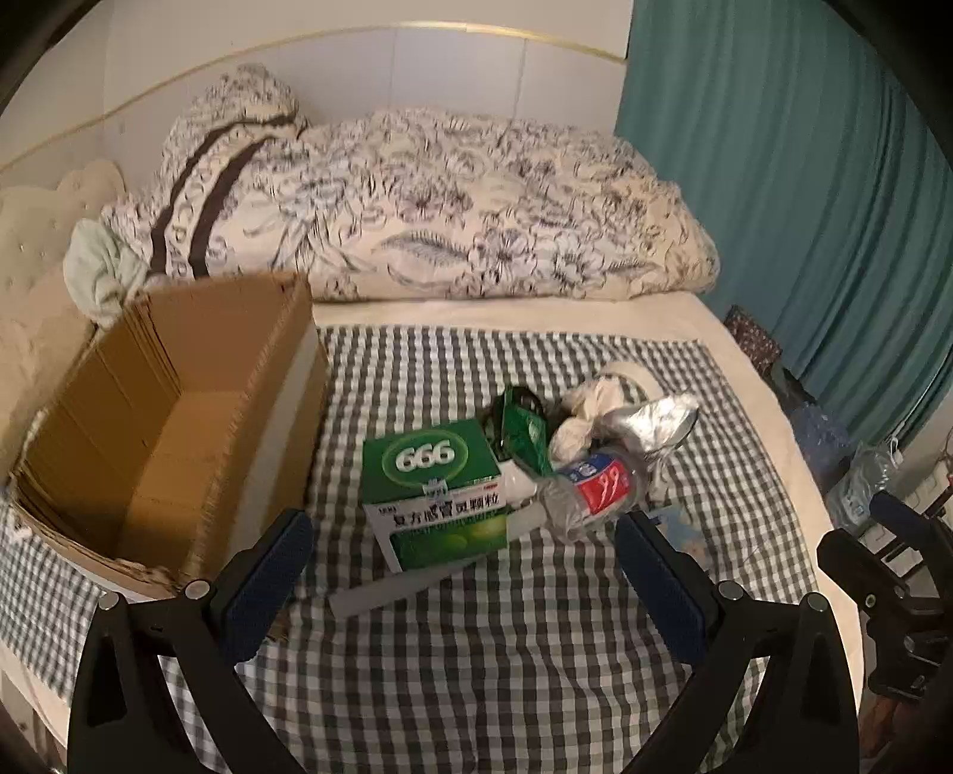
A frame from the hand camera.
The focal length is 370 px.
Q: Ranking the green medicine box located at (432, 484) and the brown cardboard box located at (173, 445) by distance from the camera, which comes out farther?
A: brown cardboard box
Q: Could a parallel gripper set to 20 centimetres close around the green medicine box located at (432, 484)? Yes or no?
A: yes
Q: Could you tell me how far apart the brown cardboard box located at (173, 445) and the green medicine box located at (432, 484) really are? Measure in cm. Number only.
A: 31.4
